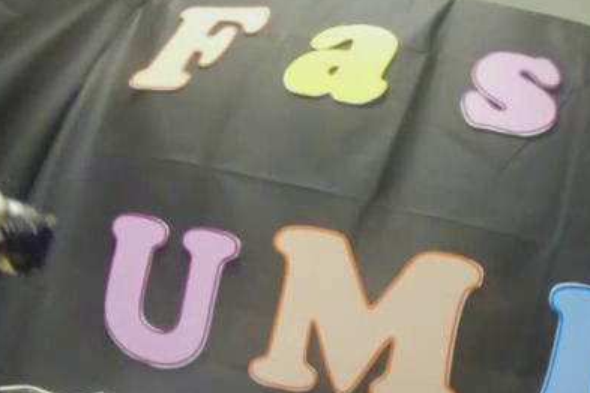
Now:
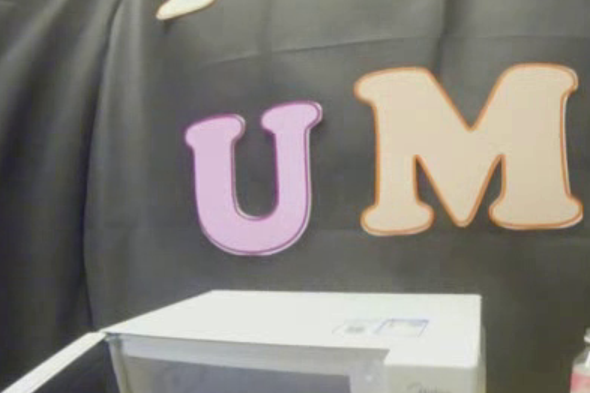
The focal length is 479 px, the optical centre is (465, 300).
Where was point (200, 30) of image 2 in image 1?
[161, 115]
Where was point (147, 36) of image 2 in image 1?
[114, 101]
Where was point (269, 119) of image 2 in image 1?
[191, 238]
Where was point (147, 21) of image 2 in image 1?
[120, 84]
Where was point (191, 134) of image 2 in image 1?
[119, 224]
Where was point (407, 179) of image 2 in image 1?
[300, 339]
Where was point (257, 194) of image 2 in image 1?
[162, 308]
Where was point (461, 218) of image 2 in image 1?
[342, 388]
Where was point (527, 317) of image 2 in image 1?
out of view
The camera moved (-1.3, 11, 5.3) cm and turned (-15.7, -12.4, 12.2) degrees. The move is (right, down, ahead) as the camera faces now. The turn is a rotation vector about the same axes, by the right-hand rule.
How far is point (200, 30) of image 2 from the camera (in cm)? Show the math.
Same point in image 1: (161, 115)
Lens distortion: too large to triangulate
Depth by eye ≈ 69.6 cm
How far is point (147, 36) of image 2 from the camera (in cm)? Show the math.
Same point in image 1: (114, 101)
Lens distortion: too large to triangulate
Depth by eye ≈ 68.2 cm
